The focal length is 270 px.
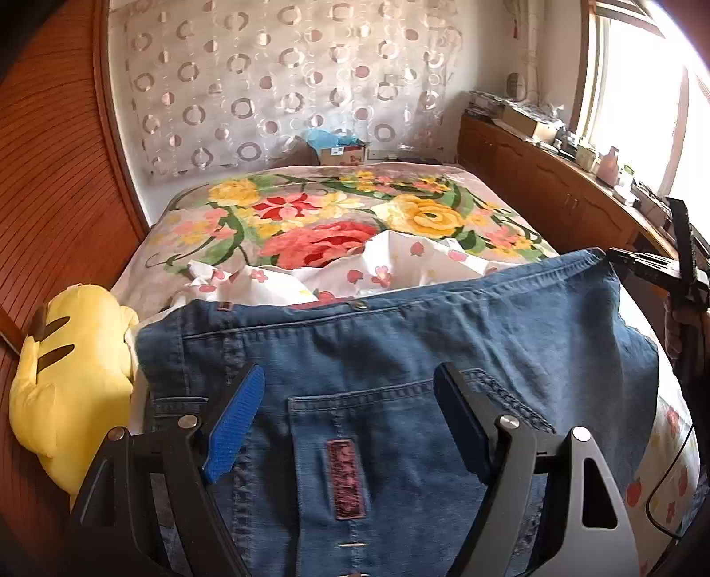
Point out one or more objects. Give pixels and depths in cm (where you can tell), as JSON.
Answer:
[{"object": "pink label", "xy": [346, 480], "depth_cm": 12.7}, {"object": "yellow plush toy", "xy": [71, 377]}]

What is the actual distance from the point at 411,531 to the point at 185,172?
6.670 feet

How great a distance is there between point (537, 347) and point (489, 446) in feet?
0.597

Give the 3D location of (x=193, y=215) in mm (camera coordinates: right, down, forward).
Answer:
(-544, -299, 830)

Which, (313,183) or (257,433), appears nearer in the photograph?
(257,433)

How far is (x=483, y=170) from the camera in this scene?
1628mm

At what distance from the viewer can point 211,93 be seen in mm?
1163

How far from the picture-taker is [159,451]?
5.8 centimetres

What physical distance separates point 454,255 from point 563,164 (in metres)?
1.153

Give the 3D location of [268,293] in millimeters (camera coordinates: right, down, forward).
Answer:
(-133, -11, 449)

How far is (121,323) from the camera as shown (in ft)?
1.247

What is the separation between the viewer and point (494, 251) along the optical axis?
77.3cm

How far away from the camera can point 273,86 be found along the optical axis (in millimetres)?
1251

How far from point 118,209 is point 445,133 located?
205.1 centimetres

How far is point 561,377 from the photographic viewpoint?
0.182 meters

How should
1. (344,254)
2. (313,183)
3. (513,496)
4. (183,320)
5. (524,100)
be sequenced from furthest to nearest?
1. (524,100)
2. (313,183)
3. (344,254)
4. (183,320)
5. (513,496)

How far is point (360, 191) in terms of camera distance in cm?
99.2

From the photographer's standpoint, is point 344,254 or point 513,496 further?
point 344,254
